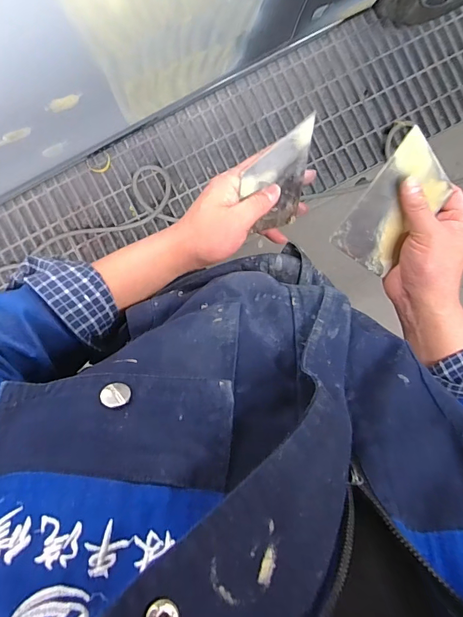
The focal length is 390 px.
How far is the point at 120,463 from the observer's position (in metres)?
0.169

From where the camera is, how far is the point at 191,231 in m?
0.348

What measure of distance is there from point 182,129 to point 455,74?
0.910 metres

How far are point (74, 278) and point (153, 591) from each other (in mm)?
259

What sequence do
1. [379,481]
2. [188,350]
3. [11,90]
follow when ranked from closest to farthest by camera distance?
[379,481]
[188,350]
[11,90]

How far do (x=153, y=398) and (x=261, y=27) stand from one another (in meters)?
0.958

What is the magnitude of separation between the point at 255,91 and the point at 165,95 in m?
0.499

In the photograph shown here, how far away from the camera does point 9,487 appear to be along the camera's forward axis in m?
0.159

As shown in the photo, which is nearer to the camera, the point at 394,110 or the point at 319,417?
the point at 319,417

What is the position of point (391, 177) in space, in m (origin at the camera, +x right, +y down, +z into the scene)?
(0.144, -0.119, 0.351)

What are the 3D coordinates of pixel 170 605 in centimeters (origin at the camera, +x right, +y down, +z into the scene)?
(-2.0, 9.6, 12.5)

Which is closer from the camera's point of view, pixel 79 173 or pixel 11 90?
pixel 11 90

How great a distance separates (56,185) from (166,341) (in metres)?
1.296

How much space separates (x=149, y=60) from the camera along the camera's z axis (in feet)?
2.539

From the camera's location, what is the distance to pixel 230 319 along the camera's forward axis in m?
0.273

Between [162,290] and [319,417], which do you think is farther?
[162,290]

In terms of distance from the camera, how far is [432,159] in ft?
1.160

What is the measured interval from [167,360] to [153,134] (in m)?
1.278

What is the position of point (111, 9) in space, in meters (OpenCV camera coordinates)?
(-0.190, -0.475, 0.617)

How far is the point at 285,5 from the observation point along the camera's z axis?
2.740ft

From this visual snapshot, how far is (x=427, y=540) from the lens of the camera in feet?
0.607

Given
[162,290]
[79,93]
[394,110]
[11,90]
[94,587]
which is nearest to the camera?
[94,587]

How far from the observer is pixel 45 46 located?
62.4 cm
